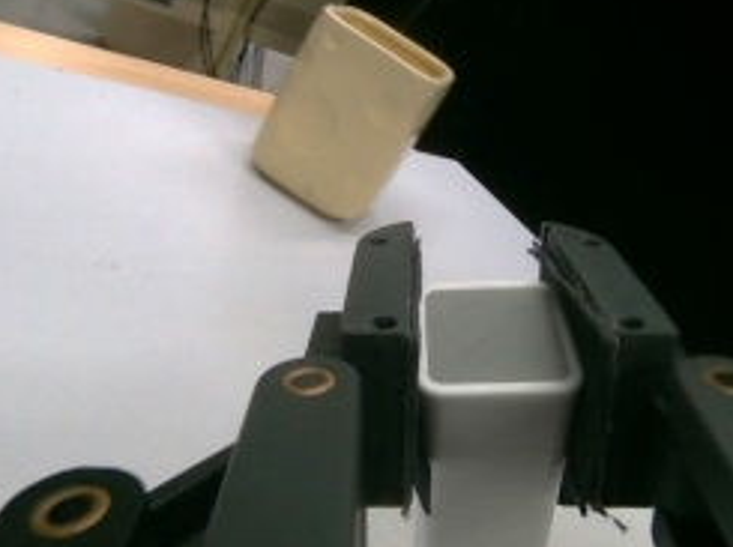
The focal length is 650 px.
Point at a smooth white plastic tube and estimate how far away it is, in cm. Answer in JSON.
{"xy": [501, 372], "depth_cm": 9.0}
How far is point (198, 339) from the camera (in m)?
0.262
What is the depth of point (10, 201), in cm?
26.7
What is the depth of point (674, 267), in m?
1.162
